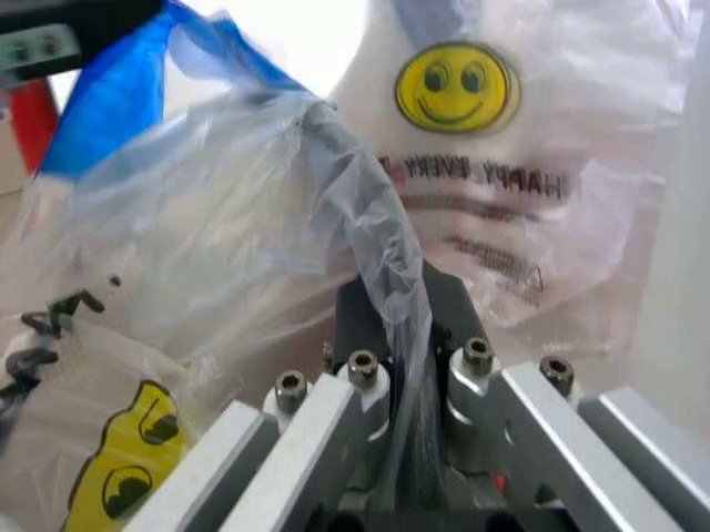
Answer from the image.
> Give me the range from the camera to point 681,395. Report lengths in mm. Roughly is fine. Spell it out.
three hundred fifty millimetres
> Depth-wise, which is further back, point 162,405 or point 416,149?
point 416,149
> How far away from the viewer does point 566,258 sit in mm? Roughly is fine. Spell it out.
three hundred five millimetres
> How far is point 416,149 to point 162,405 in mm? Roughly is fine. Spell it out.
two hundred seventy-six millimetres
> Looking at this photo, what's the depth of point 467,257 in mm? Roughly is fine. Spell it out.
three hundred seventy-seven millimetres
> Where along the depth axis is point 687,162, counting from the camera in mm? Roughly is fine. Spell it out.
two hundred ninety-four millimetres
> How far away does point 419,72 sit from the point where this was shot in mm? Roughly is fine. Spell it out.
three hundred thirty-five millimetres
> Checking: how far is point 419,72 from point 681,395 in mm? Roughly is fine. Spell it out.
three hundred forty-eight millimetres
